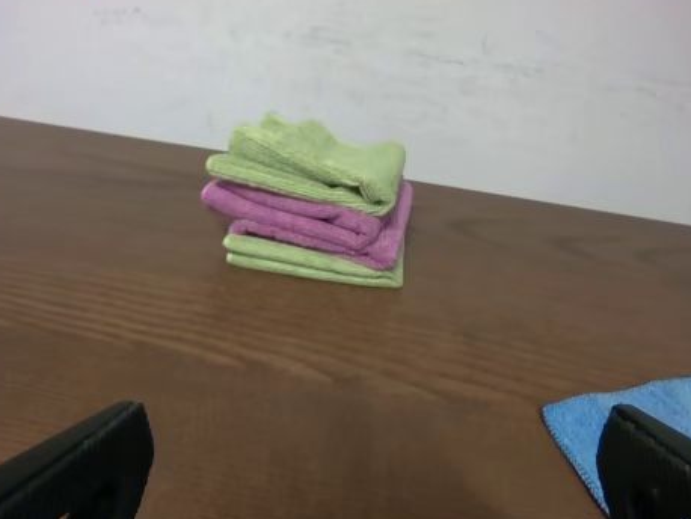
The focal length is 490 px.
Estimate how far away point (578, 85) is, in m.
0.583
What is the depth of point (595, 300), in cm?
44.4
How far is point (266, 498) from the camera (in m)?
0.252
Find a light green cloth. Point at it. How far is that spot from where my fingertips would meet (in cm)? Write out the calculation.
Where the fingertips would meet: at (365, 427), depth ≈ 9.5 cm
Light green cloth: at (287, 157), depth ≈ 38.8 cm
Forward = object depth − fingertip depth = 38.8 − 9.5 = 29.3 cm
Right of the fingertips ≈ -6.5 cm
Down from the fingertips ≈ -11.0 cm
Straight-line distance = √(forward² + right² + down²) = √(29.3² + (-6.5)² + (-11.0)²) = 32.0 cm
